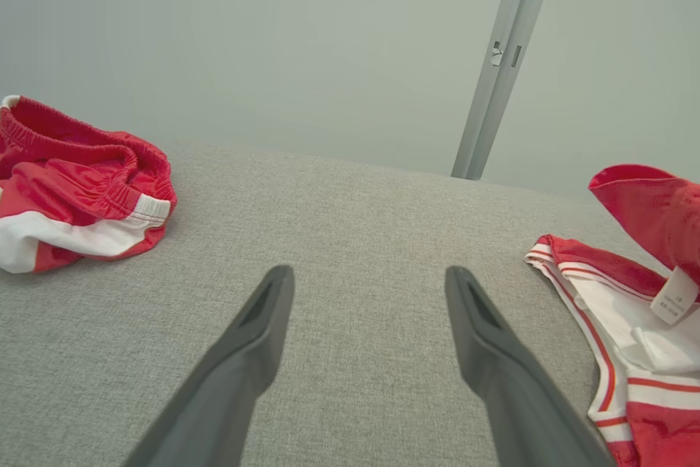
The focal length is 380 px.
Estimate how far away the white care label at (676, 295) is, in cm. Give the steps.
Physical size ≈ 3.0 cm
Endpoints: (661, 318), (689, 277)
Apparent size = √((689 − 661)² + (318 − 277)²) = 50 px
Distance from the camera = focal length × physical size ÷ apparent size = 380 × 3.0 ÷ 50 = 22.8 cm
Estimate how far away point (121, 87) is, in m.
0.734
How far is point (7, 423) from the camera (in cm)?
17.7
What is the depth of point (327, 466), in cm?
18.4
